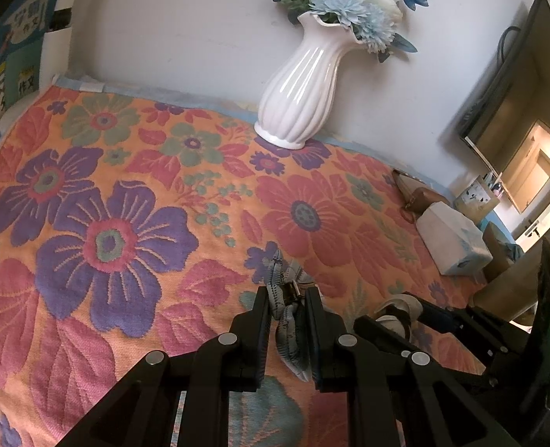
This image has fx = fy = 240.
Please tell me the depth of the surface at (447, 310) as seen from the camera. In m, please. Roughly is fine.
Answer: Its depth is about 0.14 meters.
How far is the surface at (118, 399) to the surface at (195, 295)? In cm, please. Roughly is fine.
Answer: approx 9 centimeters
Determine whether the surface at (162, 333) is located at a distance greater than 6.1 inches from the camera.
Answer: No
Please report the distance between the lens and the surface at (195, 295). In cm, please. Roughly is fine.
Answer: Somewhere near 13 centimeters.
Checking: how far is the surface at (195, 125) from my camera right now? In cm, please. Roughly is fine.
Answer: 25 centimeters or so.
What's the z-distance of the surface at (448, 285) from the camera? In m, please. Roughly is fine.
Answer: I'd say 0.24 meters.
